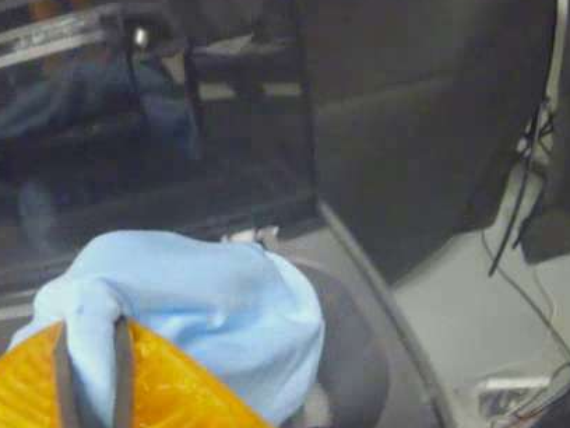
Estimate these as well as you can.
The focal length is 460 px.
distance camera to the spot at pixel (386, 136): 0.688 meters
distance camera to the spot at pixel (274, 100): 0.304 meters
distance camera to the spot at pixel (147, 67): 0.250 meters
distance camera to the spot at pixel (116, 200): 0.304 meters
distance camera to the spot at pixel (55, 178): 0.271 meters
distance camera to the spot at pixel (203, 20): 0.247 meters
